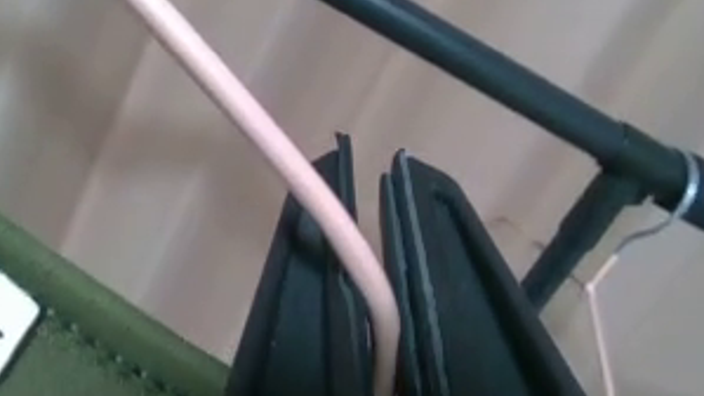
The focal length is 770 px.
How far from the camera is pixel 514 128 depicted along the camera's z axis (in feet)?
2.281

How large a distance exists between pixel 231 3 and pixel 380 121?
6.47 inches

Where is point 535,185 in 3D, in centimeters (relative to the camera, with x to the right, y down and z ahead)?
(17.0, -1.1, 72.2)

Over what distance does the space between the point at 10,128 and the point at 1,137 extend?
0.55 inches

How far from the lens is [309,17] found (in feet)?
2.144

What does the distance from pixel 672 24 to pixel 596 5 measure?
6.9 cm

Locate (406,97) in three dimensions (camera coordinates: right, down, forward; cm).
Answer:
(4.7, -8.8, 67.8)

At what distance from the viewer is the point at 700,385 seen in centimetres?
83.7

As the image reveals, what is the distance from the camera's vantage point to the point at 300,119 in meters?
0.690

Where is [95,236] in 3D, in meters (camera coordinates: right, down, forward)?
(-0.253, 0.039, 0.738)

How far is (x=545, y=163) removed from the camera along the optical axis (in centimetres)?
71.3

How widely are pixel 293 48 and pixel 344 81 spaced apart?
5.3 centimetres

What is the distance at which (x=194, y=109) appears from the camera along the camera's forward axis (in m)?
0.682

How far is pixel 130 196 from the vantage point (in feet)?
2.358

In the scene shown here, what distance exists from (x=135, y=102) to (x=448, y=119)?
0.280 meters

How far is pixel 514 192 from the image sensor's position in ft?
2.369

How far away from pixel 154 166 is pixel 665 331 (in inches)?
21.56

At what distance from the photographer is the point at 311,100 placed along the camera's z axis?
67.9 cm
